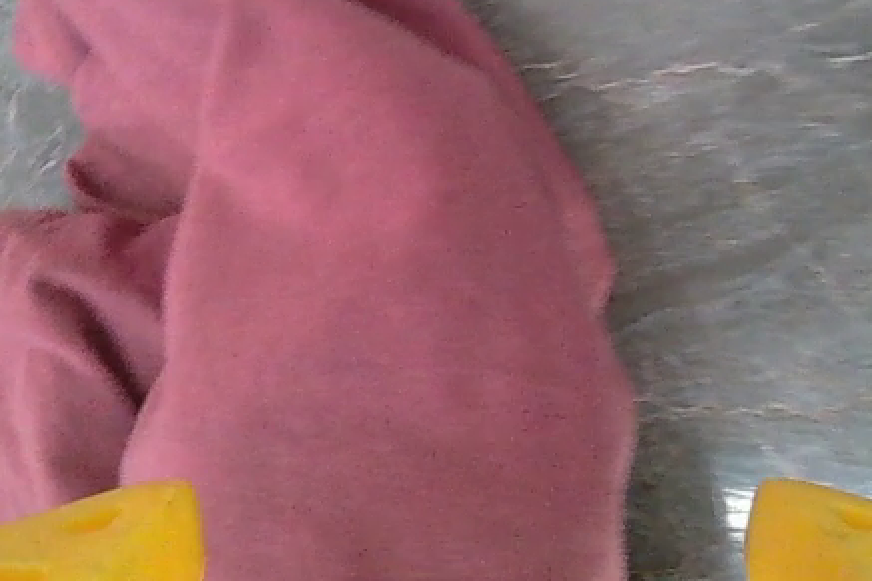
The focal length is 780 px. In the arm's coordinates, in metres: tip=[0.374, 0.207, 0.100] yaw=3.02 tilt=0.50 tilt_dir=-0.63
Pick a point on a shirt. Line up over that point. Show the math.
Shirt: at (364, 352)
Where the gripper would land: (567, 400)
Offset right in the picture ≈ -0.027 m
Offset up in the picture ≈ 0.009 m
Picture right, in the arm's axes = (cos(yaw), sin(yaw)) = (cos(3.02), sin(3.02)) = (-0.993, 0.121)
Picture up, in the arm's axes = (-sin(yaw), cos(yaw)) = (-0.121, -0.993)
Move = offset right × picture right + offset up × picture up = -0.027 × (-0.993, 0.121) + 0.009 × (-0.121, -0.993) = (0.026, -0.012) m
Target = tip + move = (0.374, 0.207) + (0.026, -0.012) = (0.400, 0.195) m
Distance to move = √(0.026² + (-0.012)²) = 0.029 m
Lined up before the move (within 0.02 m)? 0.029 ≥ 0.02, so no
